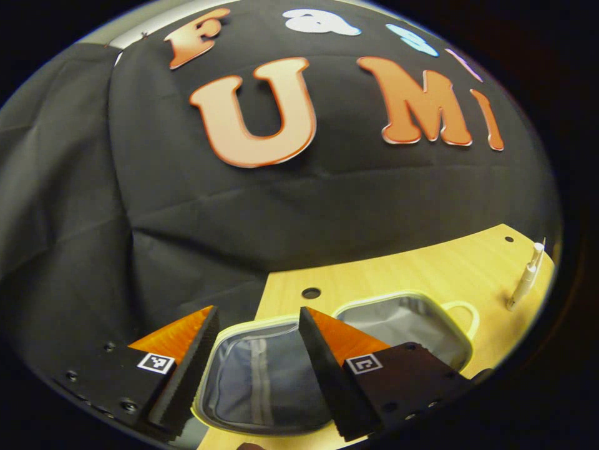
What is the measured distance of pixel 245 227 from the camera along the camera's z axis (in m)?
0.567

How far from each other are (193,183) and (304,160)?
0.308 meters

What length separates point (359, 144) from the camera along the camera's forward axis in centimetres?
46.9

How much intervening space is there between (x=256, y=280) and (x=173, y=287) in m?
0.304

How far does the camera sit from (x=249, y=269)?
2.179 feet

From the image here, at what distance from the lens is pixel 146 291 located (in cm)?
49.2

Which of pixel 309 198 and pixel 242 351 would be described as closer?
pixel 242 351

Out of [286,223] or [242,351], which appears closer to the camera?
[242,351]

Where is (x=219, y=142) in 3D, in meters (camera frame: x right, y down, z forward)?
(-0.186, -0.231, 0.420)

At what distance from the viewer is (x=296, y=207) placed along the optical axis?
21.51 inches

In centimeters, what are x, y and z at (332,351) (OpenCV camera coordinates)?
(2.0, 7.1, 8.1)

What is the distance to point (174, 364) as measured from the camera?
5.2cm

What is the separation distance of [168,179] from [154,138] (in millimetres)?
141

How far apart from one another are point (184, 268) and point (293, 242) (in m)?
0.386

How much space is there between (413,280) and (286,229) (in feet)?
1.406

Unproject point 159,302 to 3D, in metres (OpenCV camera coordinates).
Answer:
(-0.472, 0.313, 0.518)

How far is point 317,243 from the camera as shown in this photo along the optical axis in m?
0.610

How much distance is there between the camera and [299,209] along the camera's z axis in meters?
0.549

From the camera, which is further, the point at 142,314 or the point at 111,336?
the point at 142,314

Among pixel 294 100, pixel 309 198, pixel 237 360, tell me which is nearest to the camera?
pixel 237 360

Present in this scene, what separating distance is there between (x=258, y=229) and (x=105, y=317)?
0.585m

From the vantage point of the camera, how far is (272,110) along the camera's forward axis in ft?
1.351

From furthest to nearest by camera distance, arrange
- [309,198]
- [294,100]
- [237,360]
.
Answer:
[309,198]
[294,100]
[237,360]
